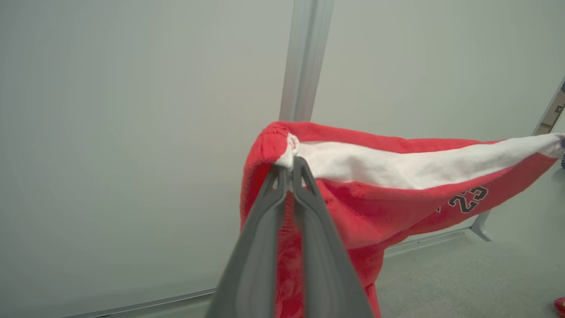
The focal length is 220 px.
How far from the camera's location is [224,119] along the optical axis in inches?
12.56

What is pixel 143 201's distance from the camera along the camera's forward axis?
13.05 inches

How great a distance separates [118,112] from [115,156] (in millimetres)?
63

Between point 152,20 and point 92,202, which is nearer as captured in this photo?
point 152,20

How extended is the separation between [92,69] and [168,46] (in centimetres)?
8.3

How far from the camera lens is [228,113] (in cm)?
31.7

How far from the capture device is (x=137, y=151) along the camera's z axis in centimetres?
28.9

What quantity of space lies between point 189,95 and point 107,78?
8.8 centimetres

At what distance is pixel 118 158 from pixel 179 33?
181 mm

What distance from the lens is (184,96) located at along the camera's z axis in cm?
27.9

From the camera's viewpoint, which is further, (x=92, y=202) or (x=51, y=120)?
(x=92, y=202)

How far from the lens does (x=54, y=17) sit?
18.7cm

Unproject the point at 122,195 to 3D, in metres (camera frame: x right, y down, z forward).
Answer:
(-0.236, 0.060, 0.314)

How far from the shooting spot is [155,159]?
11.95 inches

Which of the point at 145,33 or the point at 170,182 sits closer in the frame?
the point at 145,33

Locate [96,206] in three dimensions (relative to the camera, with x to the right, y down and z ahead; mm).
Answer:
(-273, 76, 308)

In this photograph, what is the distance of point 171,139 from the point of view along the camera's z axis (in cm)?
29.9

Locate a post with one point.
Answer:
(305,58)
